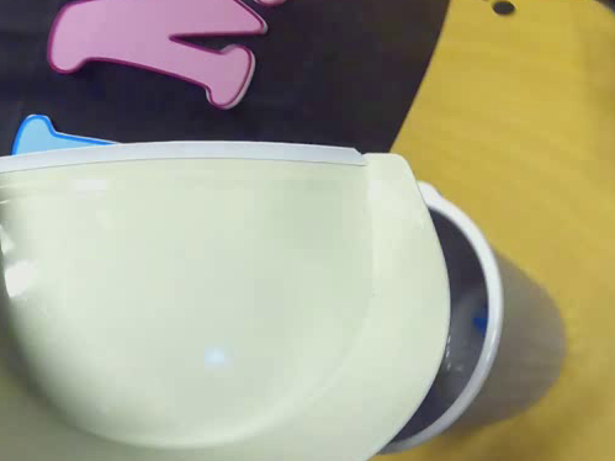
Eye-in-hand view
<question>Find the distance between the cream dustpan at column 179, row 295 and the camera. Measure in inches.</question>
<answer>4.9</answer>
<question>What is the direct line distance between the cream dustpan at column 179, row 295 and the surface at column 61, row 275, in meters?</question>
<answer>0.042</answer>
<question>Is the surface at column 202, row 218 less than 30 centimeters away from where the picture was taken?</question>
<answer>yes</answer>
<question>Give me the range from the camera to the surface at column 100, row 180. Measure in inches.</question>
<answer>4.9</answer>
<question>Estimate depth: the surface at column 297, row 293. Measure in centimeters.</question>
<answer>13.7</answer>
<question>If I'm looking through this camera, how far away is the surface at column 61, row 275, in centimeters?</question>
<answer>11.2</answer>
